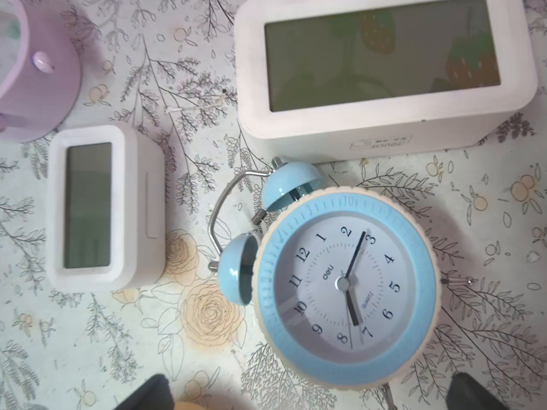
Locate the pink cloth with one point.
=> pink cloth not visible
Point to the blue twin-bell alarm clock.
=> 348,284
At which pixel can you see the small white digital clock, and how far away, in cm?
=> 105,210, 15.7 centimetres
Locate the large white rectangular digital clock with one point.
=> 383,63
